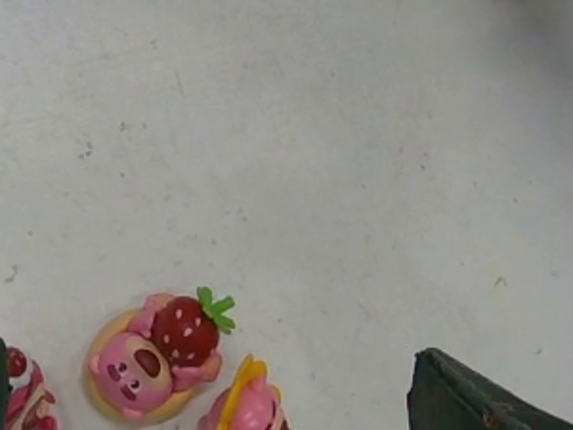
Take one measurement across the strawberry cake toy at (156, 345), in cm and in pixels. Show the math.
True size: about 4.8 cm
Edge pixels: (126, 312), (195, 388)
Size in pixels = sqrt((195 - 126)^2 + (388 - 312)^2) = 103 px
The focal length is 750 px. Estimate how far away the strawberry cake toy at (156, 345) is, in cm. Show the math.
Depth = focal length * true size / size in pixels = 750 * 4.8 / 103 = 35.0 cm
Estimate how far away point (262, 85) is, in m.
0.45
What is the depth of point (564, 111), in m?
0.54
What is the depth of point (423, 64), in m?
0.50
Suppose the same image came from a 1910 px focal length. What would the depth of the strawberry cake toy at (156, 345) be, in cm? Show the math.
Depth = focal length * true size / size in pixels = 1910 * 4.8 / 103 = 89.0 cm
